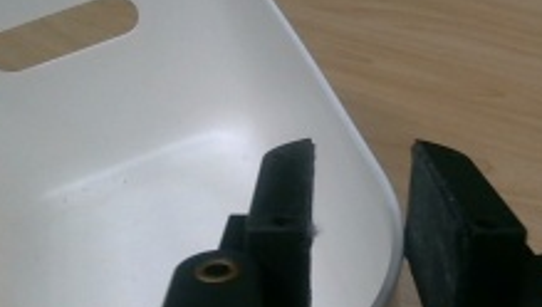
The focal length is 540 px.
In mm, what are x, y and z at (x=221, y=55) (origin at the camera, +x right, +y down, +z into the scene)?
(-30, -61, 340)

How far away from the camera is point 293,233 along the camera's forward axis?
7.5 centimetres

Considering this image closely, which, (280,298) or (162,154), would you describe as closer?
(280,298)

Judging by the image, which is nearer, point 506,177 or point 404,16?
point 506,177

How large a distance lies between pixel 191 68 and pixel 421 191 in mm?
269

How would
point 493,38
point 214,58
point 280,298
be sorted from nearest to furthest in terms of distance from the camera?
point 280,298, point 214,58, point 493,38

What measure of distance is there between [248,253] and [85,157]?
0.30 metres

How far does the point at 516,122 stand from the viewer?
32.0cm

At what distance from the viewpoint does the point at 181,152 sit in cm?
35.9

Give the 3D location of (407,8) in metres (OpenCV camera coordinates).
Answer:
(0.111, -0.117, 0.431)

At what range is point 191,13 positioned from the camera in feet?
1.07

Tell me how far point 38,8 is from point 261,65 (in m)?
0.12

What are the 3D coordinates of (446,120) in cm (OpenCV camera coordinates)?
(11.1, -2.1, 33.4)

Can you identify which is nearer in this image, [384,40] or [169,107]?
[169,107]

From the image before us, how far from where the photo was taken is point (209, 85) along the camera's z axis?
0.35 metres

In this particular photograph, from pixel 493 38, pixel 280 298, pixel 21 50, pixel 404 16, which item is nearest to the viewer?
pixel 280 298

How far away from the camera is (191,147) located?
35.9 centimetres

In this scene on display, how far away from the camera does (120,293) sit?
29.2 cm

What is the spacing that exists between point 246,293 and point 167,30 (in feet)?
0.94

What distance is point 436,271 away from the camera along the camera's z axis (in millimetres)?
85

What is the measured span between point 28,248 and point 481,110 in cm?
29.0

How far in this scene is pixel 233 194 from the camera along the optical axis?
1.054 ft

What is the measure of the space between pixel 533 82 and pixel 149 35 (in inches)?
9.69
